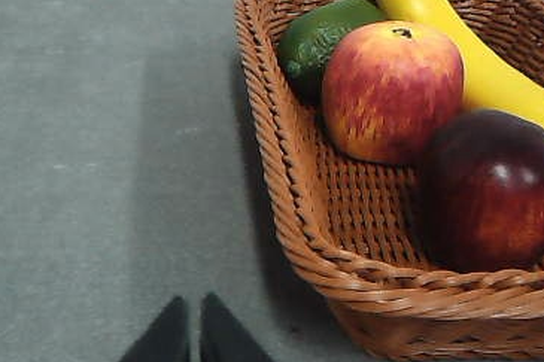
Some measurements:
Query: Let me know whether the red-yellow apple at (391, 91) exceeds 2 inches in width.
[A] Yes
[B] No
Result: [A] Yes
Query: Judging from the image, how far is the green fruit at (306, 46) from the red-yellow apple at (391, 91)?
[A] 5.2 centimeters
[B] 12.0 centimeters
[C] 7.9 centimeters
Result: [C] 7.9 centimeters
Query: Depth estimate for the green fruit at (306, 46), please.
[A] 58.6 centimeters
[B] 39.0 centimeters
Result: [B] 39.0 centimeters
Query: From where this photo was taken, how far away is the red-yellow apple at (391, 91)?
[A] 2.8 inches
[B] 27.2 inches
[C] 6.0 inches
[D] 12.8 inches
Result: [D] 12.8 inches
